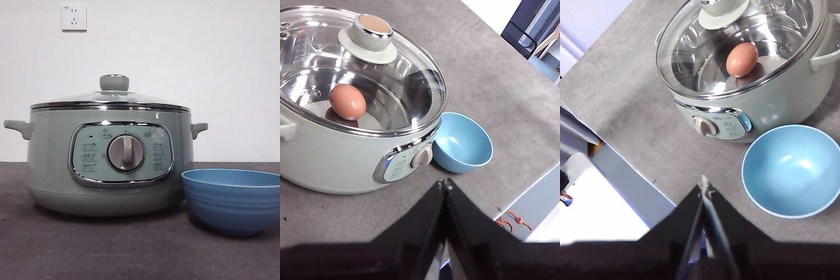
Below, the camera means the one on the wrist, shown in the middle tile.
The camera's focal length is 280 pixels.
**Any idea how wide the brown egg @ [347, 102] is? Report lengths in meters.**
0.053 meters or so.

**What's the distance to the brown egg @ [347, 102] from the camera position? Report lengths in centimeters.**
38.2 centimeters from the camera.

